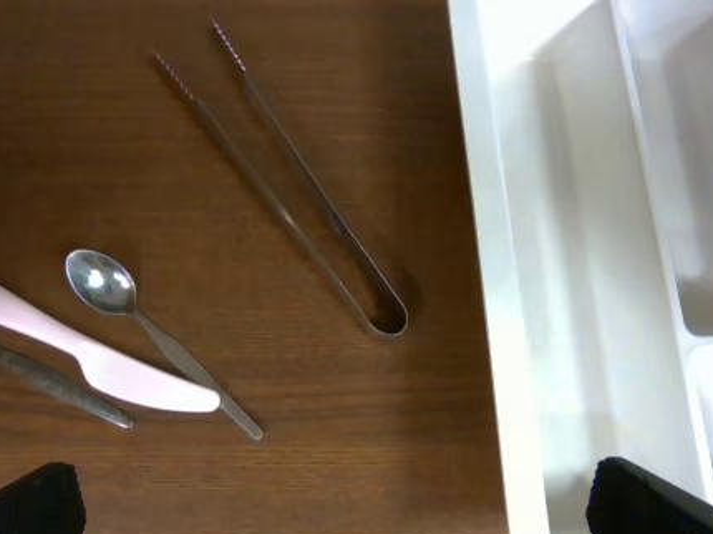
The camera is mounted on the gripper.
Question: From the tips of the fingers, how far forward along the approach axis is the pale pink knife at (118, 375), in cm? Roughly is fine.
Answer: 17 cm from the fingertips.

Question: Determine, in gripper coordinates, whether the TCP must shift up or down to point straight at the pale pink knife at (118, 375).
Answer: For pointing at the pale pink knife at (118, 375), the required vertical shift in the gripper's frame is down.

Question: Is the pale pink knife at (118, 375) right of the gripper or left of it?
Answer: I'm going with left.

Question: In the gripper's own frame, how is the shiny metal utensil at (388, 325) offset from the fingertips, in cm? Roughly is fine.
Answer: The gripper should go 3 cm right, 7 cm down and 19 cm forward.

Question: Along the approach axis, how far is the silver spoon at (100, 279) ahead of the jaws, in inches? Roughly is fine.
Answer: I'd say 7 in.

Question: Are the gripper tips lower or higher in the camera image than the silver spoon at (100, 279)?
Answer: In the camera image, the gripper tips appear lower than the silver spoon at (100, 279).

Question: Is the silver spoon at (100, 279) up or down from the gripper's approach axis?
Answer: In the gripper frame, the vertical direction toward the silver spoon at (100, 279) is down.

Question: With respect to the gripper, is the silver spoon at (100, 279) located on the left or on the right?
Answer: My answer: left.

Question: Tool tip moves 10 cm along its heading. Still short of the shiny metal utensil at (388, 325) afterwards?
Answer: Yes.

